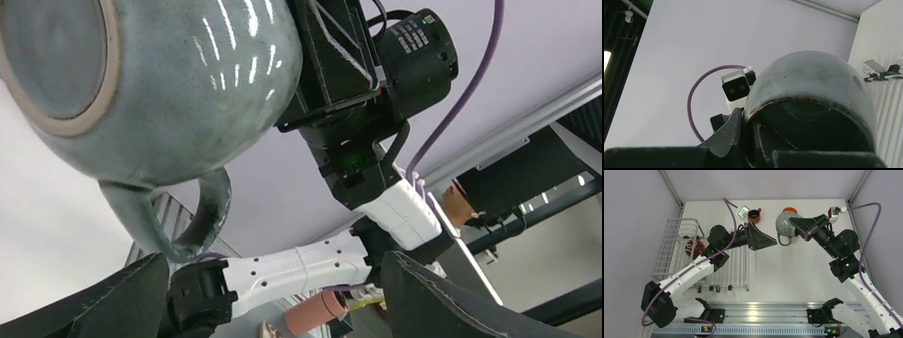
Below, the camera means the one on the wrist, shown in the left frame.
The gap from the gripper tips to the mug at 159,61 is around 8 cm.
